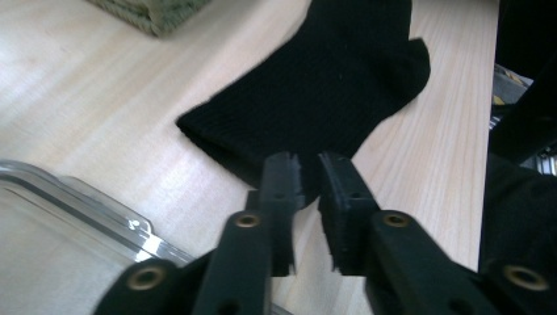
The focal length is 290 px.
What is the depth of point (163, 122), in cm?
13.6
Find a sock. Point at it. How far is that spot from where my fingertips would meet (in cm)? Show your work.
Where the fingertips would meet: at (305, 174), depth ≈ 11.2 cm
Sock: at (306, 105), depth ≈ 15.3 cm
Forward = object depth − fingertip depth = 15.3 − 11.2 = 4.1 cm
Right of the fingertips ≈ 0.5 cm
Down from the fingertips ≈ -3.4 cm
Distance = √(forward² + right² + down²) = √(4.1² + 0.5² + (-3.4)²) = 5.3 cm
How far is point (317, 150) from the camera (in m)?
0.13
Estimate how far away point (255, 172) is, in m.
0.12
